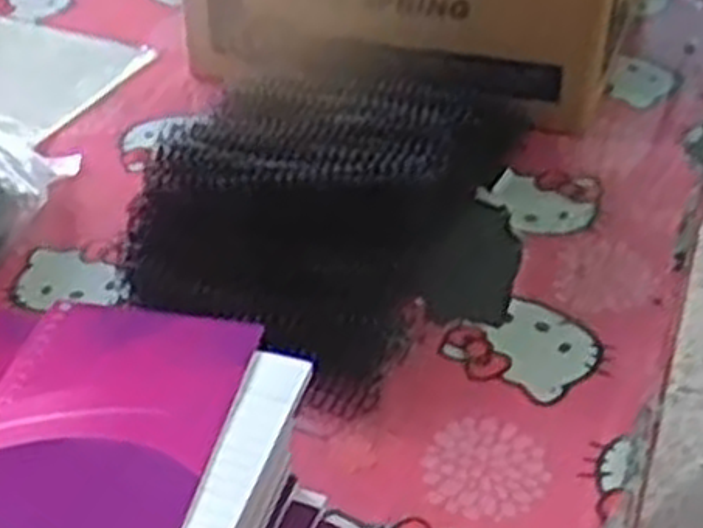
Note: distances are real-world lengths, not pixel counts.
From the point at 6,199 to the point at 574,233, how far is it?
1.173ft

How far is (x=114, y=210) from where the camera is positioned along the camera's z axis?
75.9 cm

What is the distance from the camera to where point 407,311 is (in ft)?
2.116

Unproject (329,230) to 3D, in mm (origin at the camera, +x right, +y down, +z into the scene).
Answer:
(-12, -18, 636)

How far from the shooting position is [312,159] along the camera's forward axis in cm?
66.6

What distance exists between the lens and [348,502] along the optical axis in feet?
1.810

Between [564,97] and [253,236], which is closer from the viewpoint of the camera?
[253,236]

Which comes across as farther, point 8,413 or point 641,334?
point 641,334

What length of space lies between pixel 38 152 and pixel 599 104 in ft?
1.285

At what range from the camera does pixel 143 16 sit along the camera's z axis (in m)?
1.023

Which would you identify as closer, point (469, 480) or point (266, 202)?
point (469, 480)

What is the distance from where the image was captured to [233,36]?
88.2 cm

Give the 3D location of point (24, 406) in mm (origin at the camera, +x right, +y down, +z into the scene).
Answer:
(-109, 47, 374)

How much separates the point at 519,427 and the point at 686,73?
38.9cm

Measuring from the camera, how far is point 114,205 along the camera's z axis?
76.6cm

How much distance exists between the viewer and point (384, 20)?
83.4cm

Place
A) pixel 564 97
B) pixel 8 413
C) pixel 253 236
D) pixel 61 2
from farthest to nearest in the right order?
pixel 61 2 > pixel 564 97 > pixel 253 236 > pixel 8 413

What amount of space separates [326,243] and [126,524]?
1.041 ft

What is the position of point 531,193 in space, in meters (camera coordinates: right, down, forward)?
(0.114, -0.044, 0.756)

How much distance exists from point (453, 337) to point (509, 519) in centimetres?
13.1

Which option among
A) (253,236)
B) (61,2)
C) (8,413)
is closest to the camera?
(8,413)

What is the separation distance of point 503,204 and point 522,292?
0.086 meters

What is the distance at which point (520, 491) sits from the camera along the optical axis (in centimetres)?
55.8
